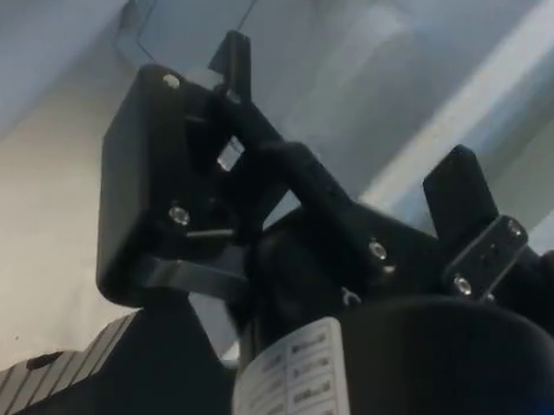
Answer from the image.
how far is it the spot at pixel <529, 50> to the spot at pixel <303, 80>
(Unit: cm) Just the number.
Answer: 15
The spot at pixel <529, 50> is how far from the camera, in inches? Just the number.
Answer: 15
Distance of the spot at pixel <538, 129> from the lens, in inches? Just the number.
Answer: 16
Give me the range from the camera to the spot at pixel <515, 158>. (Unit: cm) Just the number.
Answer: 42
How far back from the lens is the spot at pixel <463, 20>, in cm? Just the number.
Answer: 39
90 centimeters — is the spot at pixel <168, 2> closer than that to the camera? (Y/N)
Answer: Y
